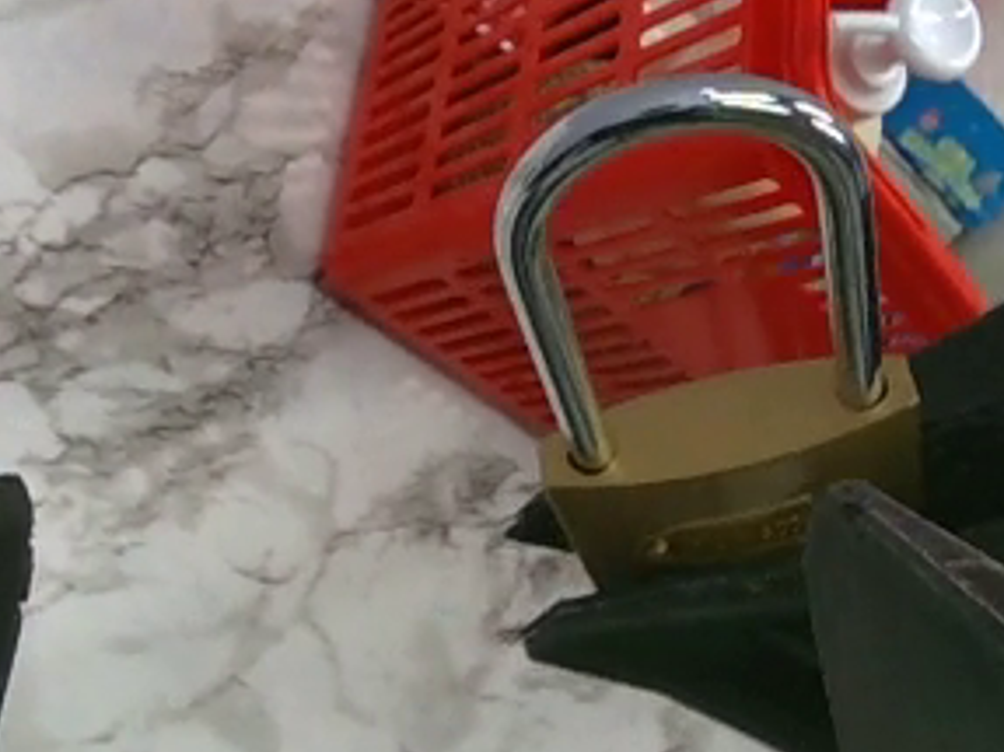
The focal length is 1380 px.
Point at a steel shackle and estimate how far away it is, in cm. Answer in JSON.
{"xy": [690, 103], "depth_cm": 15.3}
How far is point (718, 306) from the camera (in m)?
0.503
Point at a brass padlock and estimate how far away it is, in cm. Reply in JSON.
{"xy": [708, 470], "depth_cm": 20.1}
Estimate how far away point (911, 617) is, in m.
0.112
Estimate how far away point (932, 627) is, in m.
0.107
